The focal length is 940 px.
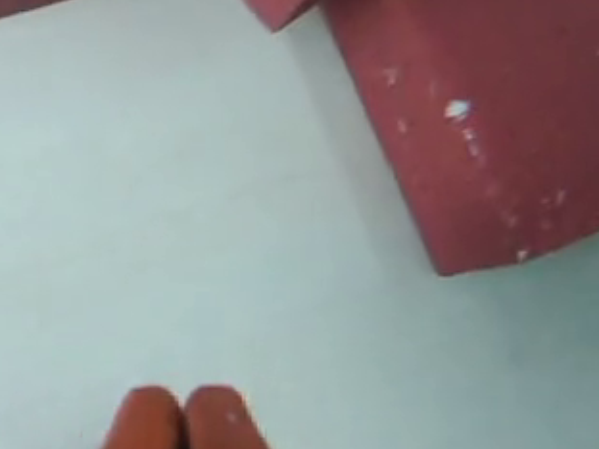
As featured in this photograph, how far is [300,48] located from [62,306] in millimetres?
117

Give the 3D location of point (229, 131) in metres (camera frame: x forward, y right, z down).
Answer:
(0.307, -0.023, -0.030)

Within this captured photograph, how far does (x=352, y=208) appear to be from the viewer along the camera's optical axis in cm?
31.7

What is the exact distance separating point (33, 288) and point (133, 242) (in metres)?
0.034

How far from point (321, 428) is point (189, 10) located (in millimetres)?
142

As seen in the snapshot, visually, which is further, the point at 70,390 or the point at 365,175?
the point at 365,175

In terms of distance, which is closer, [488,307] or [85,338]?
[85,338]

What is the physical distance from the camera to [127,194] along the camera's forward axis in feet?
0.960

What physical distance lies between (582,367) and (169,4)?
18.4 cm

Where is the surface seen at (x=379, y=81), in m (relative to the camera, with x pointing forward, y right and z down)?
(0.298, 0.024, -0.044)

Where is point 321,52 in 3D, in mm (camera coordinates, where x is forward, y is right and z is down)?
(321, 7, -58)

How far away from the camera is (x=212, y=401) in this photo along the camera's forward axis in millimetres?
109

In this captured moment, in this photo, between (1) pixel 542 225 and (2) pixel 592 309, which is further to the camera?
(2) pixel 592 309

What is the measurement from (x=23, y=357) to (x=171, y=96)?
95mm

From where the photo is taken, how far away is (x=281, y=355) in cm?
30.2

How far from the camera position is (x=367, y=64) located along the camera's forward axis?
301 mm

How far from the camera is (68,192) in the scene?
11.29 inches

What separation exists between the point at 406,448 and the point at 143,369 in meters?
0.089

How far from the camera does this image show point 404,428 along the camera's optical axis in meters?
0.312

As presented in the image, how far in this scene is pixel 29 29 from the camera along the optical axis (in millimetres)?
290

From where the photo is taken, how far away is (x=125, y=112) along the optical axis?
297 millimetres
